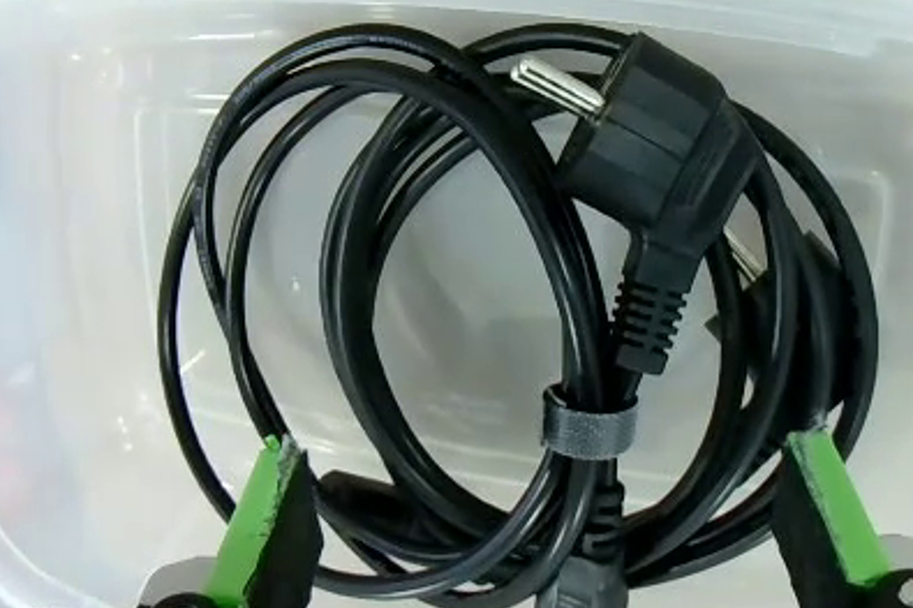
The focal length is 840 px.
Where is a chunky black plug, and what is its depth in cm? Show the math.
Location: (659, 156)
Edges: (602, 212), (756, 156)
Size in pixels = √((756 − 602)² + (212 − 156)²) = 164 px
Actual size ≈ 3.4 cm
Depth = focal length × actual size / size in pixels = 840 × 3.4 / 164 = 17.4 cm
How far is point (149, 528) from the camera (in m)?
0.270
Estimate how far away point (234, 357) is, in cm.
23.7
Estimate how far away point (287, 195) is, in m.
0.262
